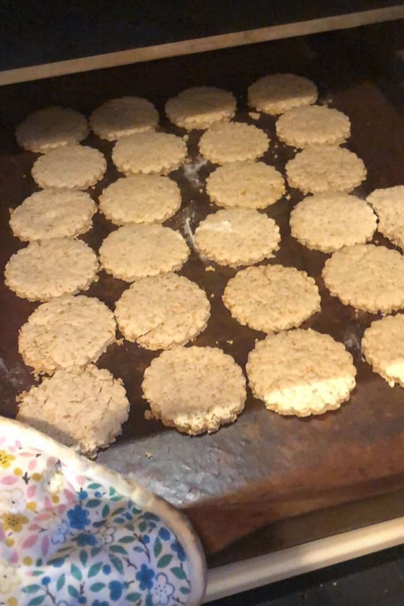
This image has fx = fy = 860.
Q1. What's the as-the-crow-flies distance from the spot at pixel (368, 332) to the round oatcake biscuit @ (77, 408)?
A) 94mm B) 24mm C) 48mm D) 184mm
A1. D) 184mm

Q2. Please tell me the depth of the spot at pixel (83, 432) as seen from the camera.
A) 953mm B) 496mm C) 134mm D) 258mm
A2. B) 496mm

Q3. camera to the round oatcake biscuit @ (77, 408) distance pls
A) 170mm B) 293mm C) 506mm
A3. C) 506mm

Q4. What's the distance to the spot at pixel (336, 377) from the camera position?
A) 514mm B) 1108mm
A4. A) 514mm

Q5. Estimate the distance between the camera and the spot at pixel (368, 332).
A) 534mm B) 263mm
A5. A) 534mm

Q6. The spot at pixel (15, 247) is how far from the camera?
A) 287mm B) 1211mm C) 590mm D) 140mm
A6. C) 590mm

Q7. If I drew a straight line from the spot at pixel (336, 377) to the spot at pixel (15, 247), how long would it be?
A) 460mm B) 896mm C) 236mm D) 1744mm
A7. C) 236mm

